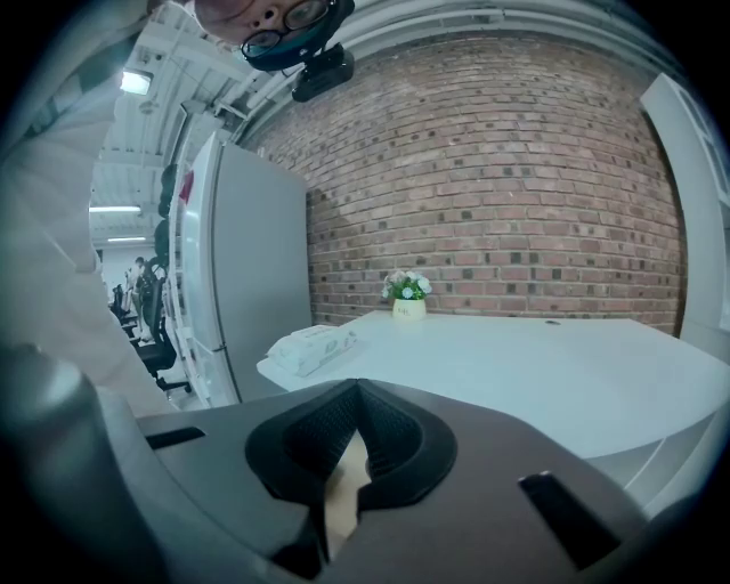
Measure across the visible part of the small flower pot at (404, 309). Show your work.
Physical size ≈ 12.0 cm
Edges: (392, 309), (425, 311)
Size in pixels = √((425 - 392)² + (311 - 309)²) = 33 px
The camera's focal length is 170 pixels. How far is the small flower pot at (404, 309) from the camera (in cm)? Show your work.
Distance from the camera = focal length · physical size / size in pixels = 170 · 12.0 / 33 = 61.8 cm
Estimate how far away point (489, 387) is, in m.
0.216
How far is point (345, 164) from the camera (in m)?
0.770
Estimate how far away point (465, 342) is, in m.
0.388
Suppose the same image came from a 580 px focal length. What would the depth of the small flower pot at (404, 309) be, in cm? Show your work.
Distance from the camera = focal length · physical size / size in pixels = 580 · 12.0 / 33 = 210.9 cm
